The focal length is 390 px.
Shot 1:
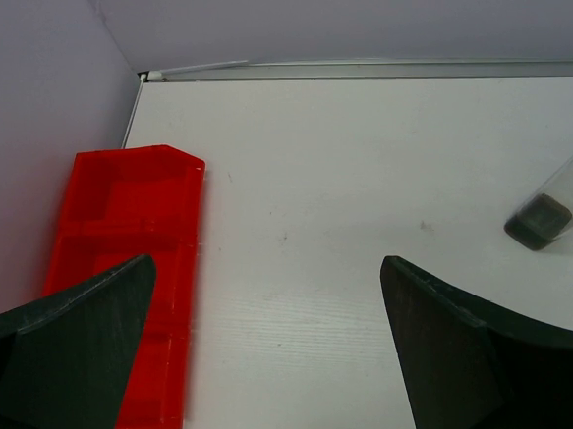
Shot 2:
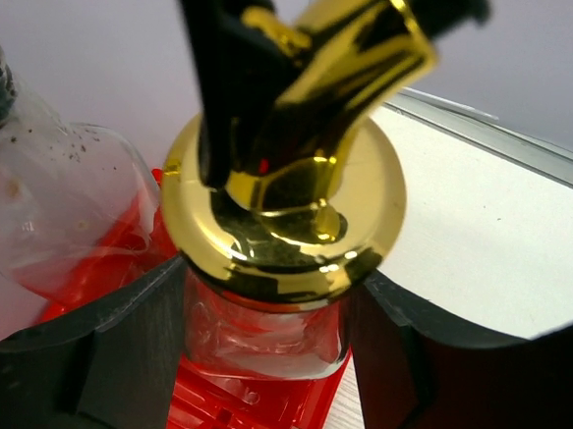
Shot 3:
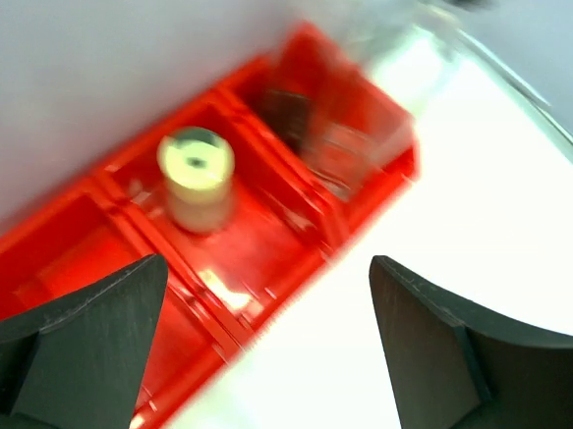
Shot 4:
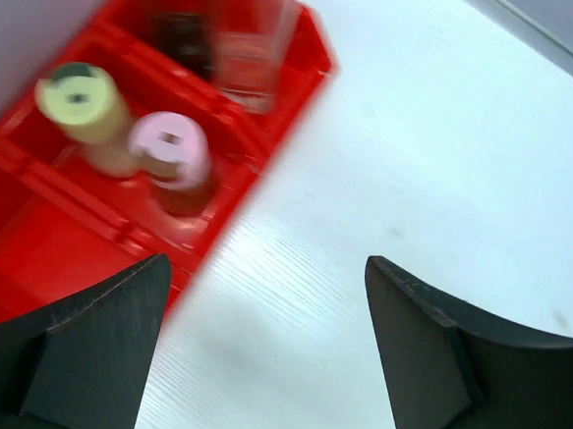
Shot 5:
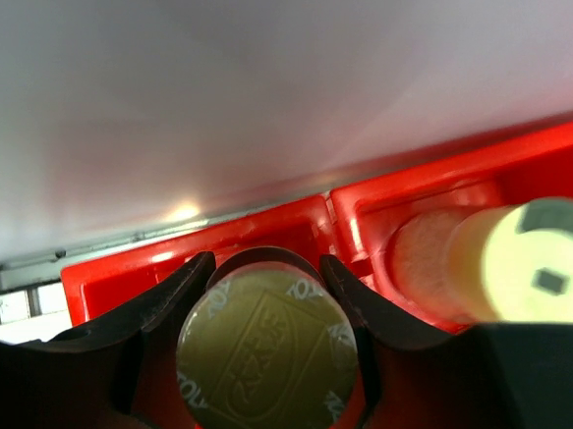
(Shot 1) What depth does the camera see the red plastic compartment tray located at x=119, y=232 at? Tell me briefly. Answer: 490mm.
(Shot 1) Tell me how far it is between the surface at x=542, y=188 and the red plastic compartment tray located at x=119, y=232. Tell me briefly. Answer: Around 568mm, point to point.
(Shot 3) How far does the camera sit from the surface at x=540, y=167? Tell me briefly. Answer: Maybe 456mm.
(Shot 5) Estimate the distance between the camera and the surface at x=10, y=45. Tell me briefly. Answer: 65mm from the camera.
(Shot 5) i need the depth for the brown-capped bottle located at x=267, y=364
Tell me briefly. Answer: Somewhere near 66mm.
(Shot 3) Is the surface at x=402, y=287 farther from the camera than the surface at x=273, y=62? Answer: No
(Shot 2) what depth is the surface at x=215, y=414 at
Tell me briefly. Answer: About 202mm.
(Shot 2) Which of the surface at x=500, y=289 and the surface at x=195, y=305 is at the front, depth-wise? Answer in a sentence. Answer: That's the surface at x=195, y=305.
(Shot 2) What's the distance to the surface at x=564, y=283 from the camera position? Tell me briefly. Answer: About 319mm.
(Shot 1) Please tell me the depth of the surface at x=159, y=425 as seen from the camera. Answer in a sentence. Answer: It's roughly 431mm from the lens.
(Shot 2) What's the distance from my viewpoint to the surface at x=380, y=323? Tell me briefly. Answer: Somewhere near 92mm.
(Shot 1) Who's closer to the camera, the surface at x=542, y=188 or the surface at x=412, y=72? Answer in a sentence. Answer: The surface at x=542, y=188 is closer.
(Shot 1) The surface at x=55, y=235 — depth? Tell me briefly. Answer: Close to 531mm.
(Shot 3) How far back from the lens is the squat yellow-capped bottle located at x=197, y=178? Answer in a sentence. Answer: The squat yellow-capped bottle located at x=197, y=178 sits about 266mm away.
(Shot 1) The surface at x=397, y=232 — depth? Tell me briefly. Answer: 529mm or so.
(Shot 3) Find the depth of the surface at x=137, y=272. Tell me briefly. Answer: About 123mm.
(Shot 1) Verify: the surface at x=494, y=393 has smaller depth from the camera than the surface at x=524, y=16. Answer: Yes
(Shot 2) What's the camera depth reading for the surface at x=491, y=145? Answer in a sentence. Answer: Its depth is about 378mm.
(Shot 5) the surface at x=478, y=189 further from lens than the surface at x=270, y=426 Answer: Yes
